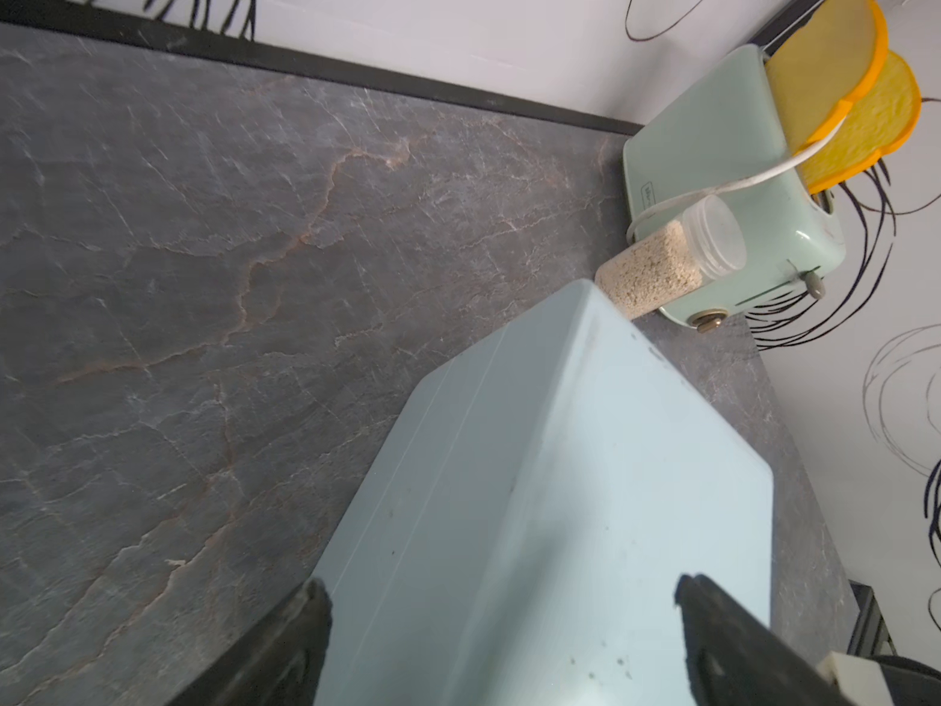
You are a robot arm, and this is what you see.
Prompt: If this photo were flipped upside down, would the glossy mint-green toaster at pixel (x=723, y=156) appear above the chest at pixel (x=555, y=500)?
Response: no

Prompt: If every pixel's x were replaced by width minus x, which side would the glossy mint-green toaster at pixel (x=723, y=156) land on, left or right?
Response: left

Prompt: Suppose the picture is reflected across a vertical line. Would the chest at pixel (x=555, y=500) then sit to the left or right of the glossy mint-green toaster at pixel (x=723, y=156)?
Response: right

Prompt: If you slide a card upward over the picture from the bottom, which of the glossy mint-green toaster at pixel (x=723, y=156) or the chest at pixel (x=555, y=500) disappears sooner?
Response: the chest

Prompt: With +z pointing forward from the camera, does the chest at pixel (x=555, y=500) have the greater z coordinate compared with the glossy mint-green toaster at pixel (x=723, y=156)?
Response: no

